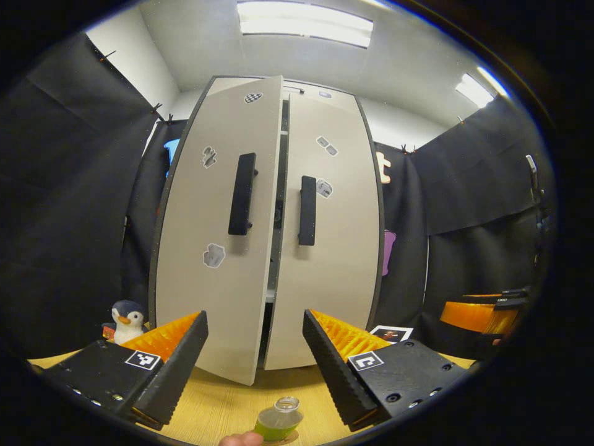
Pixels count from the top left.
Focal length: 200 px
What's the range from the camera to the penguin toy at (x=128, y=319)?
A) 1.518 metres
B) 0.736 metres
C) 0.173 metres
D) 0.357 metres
D
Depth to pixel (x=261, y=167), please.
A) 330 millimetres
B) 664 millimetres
A
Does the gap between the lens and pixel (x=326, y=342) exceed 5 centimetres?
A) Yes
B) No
A
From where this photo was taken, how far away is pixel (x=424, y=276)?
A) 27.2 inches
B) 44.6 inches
B
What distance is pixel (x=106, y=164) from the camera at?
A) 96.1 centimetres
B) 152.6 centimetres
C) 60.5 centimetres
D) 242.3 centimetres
C
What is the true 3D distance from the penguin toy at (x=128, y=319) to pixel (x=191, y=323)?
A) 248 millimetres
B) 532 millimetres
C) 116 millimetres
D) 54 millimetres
B
